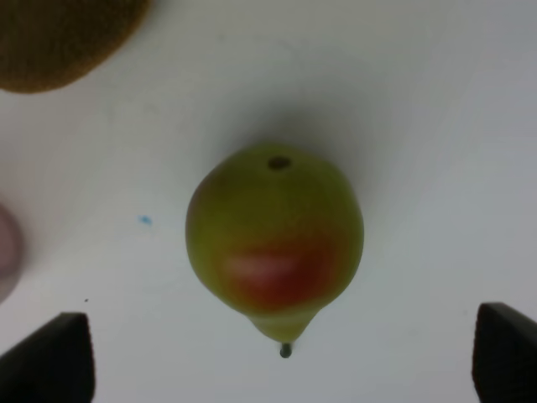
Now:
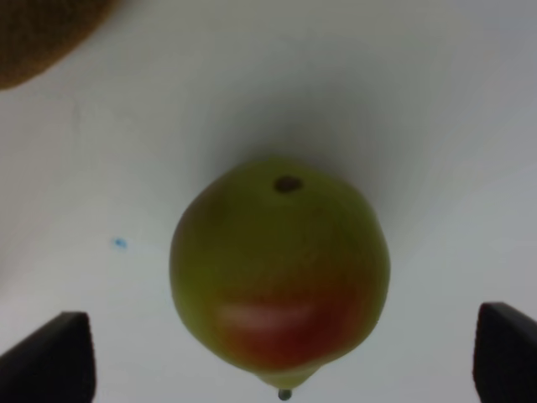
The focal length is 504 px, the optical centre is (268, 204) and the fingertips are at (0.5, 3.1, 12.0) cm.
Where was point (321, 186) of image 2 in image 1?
[306, 165]
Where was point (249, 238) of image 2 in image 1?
[247, 204]
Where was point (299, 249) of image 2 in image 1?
[286, 213]
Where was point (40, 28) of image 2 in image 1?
[85, 39]
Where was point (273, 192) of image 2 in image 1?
[267, 169]
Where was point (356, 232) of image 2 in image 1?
[333, 201]
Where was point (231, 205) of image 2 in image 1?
[232, 178]
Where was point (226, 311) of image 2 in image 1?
[229, 262]
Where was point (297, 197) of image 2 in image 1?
[286, 173]
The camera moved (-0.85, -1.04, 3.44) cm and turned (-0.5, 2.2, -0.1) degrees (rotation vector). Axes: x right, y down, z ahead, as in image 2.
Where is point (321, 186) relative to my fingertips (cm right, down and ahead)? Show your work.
In image 1: (306, 165)
Lens distortion: small
Without the rotation = (306, 165) rotated by (0.5, -2.2, 0.1) degrees = (287, 161)
Disparity in x = 287 − 321 = -34 px
Pixels from centre = 287 − 268 = 19 px
Depth = (focal length × move right − pixels from centre × move ahead) / disparity = (504 × (-0.85) − 19 × 3.44) / (-34) = (-428.4 − 65.36) / (-34) = -493.76 / (-34) = 14.5 cm
Right of the camera = (x − centre x) × depth / focal length = (321 − 268) × 14.5 / 504 = 1.5 cm
Down from the camera = (y − centre y) × depth / focal length = (186 − 204) × 14.5 / 504 = -0.5 cm
From the fingertips = (right, down, depth) − fingertips = (1.5, -0.5, 14.5) − (0.5, 3.1, 12.0) = (1.0, -3.6, 2.5) cm
Between the fingers? no
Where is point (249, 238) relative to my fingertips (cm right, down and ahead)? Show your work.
In image 1: (247, 204)
Lens distortion: small
Without the rotation = (247, 204) rotated by (0.5, -2.2, 0.1) degrees = (228, 200)
Disparity in y = 200 − 238 = -38 px
Pixels from centre = 200 − 204 = -4 px
Depth = (focal length × move down − pixels from centre × move ahead) / disparity = (504 × (-1.04) − (-4) × 3.44) / (-38) = (-524.16 − (-13.76)) / (-38) = -510.4 / (-38) = 13.4 cm
Right of the camera = (x − centre x) × depth / focal length = (249 − 268) × 13.4 / 504 = -0.5 cm
Down from the camera = (y − centre y) × depth / focal length = (238 − 204) × 13.4 / 504 = 0.9 cm
From the fingertips = (right, down, depth) − fingertips = (-0.5, 0.9, 13.4) − (0.5, 3.1, 12.0) = (-1.0, -2.2, 1.4) cm
Between the fingers? no
